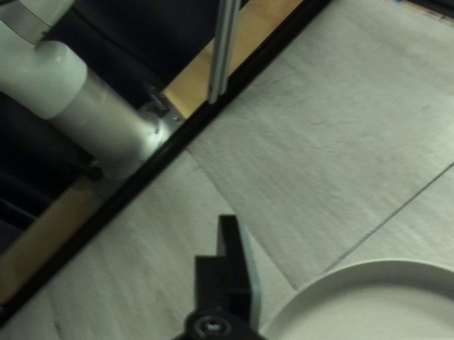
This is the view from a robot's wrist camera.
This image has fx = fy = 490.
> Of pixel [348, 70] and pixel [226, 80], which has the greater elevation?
Pixel [226, 80] is higher.
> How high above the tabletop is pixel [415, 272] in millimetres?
It's 18mm up.
